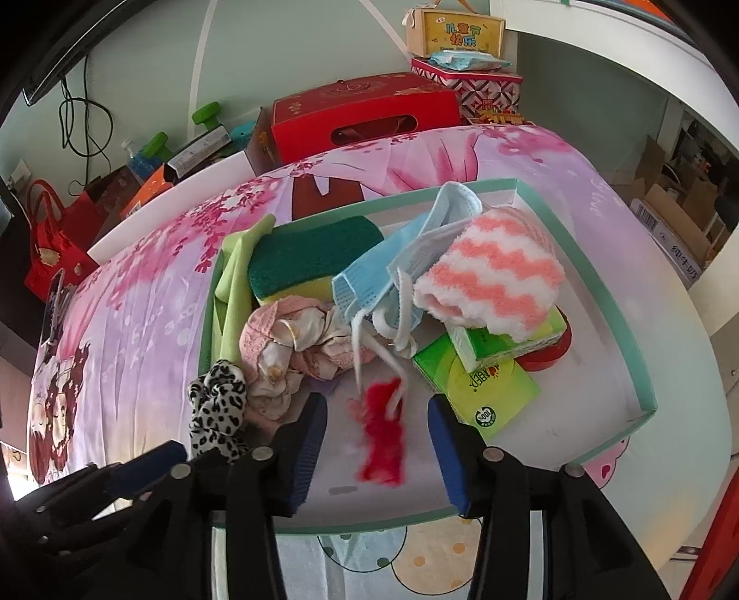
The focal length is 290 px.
Prompt: what's the real distance the spot at pixel column 436, row 141 to the spot at pixel column 151, row 368
Response: 17.1 inches

Prompt: Distance of the spot at pixel column 436, row 141 from the lens?
Response: 12.6 inches

Prompt: Estimate depth: the spot at pixel column 402, row 482.
Response: 5.9 inches

Prompt: What's the camera's distance to the spot at pixel column 151, row 368?
Response: 8.5 inches

Prompt: Estimate how far from the lens the spot at pixel column 502, row 431 is.
Response: 6.0 inches

Prompt: What is the distance between the camera and the spot at pixel column 343, row 182?
Response: 11.8 inches

